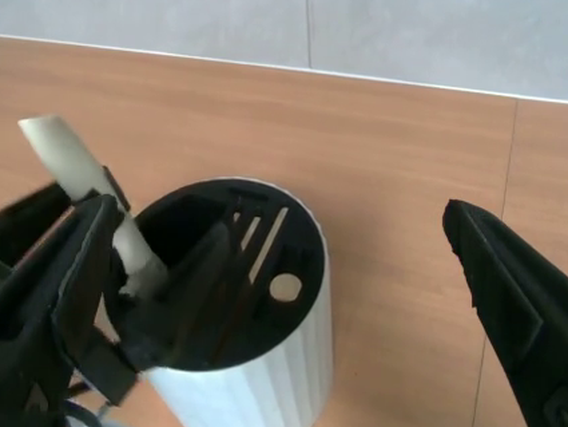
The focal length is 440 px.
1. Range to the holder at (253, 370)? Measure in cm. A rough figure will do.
Roughly 26cm.
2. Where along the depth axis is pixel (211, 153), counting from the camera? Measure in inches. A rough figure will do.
Roughly 28in.
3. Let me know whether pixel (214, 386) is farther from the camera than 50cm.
No.
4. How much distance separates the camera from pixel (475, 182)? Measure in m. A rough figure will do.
Roughly 0.61m.
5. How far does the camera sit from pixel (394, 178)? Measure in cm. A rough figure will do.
Roughly 63cm.
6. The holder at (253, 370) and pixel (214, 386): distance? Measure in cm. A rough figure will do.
Roughly 3cm.
